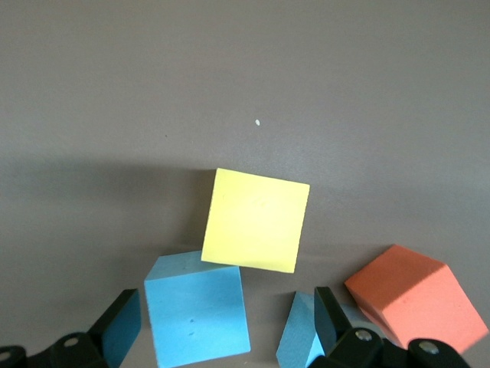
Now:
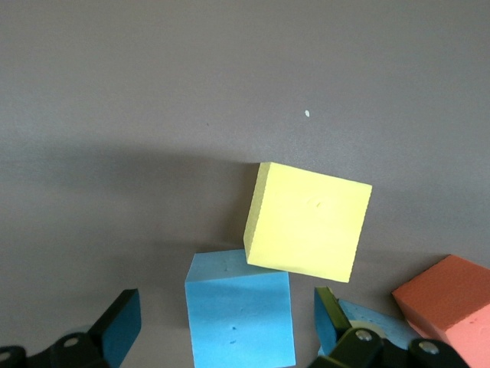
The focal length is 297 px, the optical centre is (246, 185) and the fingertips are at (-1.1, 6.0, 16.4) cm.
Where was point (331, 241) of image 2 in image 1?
[276, 236]
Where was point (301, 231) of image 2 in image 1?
[248, 229]
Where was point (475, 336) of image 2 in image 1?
[407, 313]
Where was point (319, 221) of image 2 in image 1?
[264, 218]
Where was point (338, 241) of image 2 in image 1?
[282, 235]
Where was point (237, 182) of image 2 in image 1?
[196, 187]
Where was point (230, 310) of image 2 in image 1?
[188, 304]
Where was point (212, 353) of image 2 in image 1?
[173, 345]
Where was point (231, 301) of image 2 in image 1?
[188, 296]
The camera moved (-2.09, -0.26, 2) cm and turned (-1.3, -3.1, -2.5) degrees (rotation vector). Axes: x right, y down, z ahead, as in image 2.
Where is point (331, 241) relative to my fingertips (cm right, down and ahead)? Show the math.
In image 1: (276, 236)
Lens distortion: small
With the camera's turn undone = (276, 236) rotated by (1.3, 3.1, 2.5) degrees = (290, 231)
Shift in x = 290 - 331 = -41 px
Pixels from centre = 290 - 246 = 44 px
Depth = (focal length * move right - pixels from centre * move ahead) / shift = (297 * (-2.09) - 44 * 2) / (-41) = (-620.73 - 88) / (-41) = -708.73 / (-41) = 17.3 cm
Right of the camera = (x - centre x) * depth / focal length = (331 - 246) * 17.3 / 297 = 5.0 cm
Down from the camera = (y - centre y) * depth / focal length = (241 - 185) * 17.3 / 297 = 3.3 cm
From the fingertips = (right, down, depth) - fingertips = (5.0, 3.3, 17.3) - (-1.1, 6.0, 16.4) = (6.1, -2.7, 0.9) cm
Between the fingers? no
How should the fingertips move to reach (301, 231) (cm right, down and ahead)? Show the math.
In image 1: (248, 229)
Lens distortion: small
With the camera's turn undone = (248, 229) rotated by (1.3, 3.1, 2.5) degrees = (262, 223)
Shift in x = 262 - 301 = -39 px
Pixels from centre = 262 - 246 = 16 px
Depth = (focal length * move right - pixels from centre * move ahead) / shift = (297 * (-2.09) - 16 * 2) / (-39) = (-620.73 - 32) / (-39) = -652.73 / (-39) = 16.7 cm
Right of the camera = (x - centre x) * depth / focal length = (301 - 246) * 16.7 / 297 = 3.1 cm
Down from the camera = (y - centre y) * depth / focal length = (231 - 185) * 16.7 / 297 = 2.6 cm
From the fingertips = (right, down, depth) - fingertips = (3.1, 2.6, 16.7) - (-1.1, 6.0, 16.4) = (4.2, -3.4, 0.3) cm
Between the fingers? no
